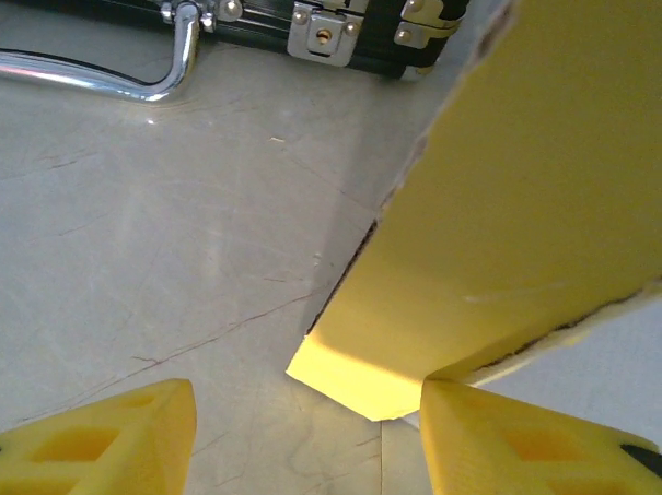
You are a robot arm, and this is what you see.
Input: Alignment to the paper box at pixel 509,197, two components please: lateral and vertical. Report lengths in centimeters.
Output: right 2.6 cm / up 5.3 cm
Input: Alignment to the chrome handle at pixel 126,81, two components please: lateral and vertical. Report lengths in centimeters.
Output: left 6.9 cm / up 5.6 cm
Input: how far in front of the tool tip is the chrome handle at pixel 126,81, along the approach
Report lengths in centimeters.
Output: about 10.5 cm
